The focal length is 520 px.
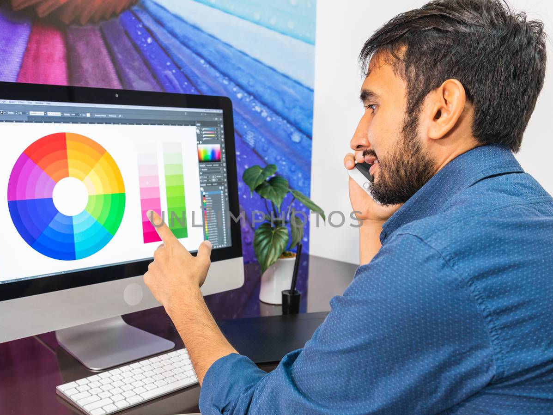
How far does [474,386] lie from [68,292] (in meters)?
0.67

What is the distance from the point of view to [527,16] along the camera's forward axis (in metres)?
1.30

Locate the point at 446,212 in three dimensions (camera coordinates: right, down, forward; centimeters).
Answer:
(21, 1, 65)

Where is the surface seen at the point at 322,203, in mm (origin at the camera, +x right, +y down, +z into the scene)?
(161, -13, 1815)

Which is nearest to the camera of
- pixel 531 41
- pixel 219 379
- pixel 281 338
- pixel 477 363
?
pixel 477 363

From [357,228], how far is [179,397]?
1.04 m

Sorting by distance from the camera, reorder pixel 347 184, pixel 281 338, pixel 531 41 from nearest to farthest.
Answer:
pixel 531 41
pixel 281 338
pixel 347 184

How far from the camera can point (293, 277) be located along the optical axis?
1275mm

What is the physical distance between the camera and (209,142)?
1.12m

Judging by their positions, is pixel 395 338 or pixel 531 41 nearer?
pixel 395 338

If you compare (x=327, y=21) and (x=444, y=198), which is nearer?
(x=444, y=198)

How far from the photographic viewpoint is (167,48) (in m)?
1.45

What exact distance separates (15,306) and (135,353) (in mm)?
238

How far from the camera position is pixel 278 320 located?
1.15 meters

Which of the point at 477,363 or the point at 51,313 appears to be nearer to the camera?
the point at 477,363

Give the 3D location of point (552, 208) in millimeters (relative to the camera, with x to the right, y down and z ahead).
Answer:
(373, 2, 715)

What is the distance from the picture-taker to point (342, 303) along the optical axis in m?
0.64

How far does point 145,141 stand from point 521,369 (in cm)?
75

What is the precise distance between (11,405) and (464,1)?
3.12ft

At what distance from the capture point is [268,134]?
5.57ft

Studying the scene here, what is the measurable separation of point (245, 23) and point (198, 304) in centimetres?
106

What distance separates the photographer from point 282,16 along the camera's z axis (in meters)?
1.68

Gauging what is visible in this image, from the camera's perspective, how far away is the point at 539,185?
0.76 m
